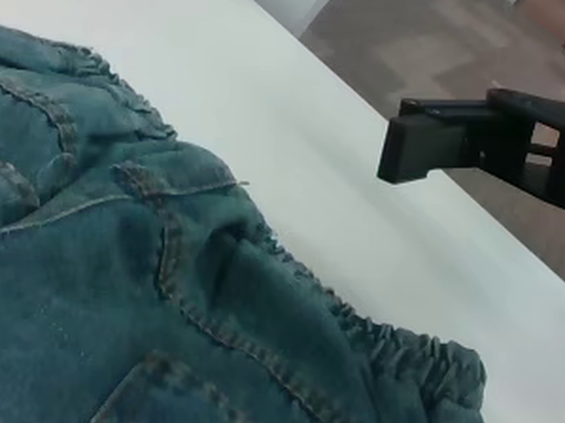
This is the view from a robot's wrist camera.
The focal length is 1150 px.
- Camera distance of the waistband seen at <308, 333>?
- It's roughly 0.433 meters from the lens.
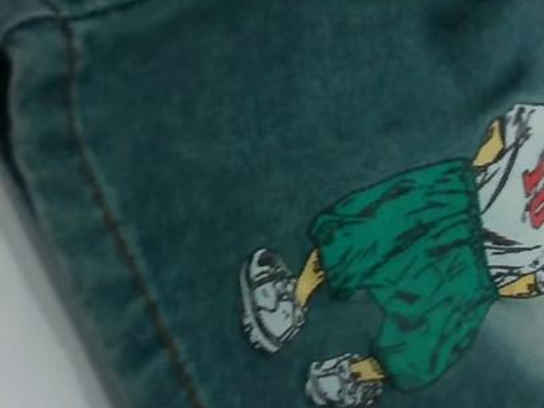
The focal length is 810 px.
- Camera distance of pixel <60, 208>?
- It's roughly 0.180 meters from the lens.
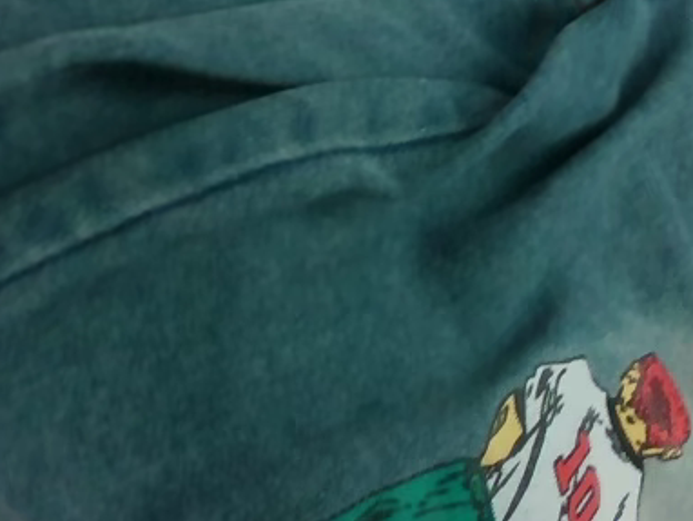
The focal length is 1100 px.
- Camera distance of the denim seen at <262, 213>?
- It's roughly 0.228 meters from the lens.
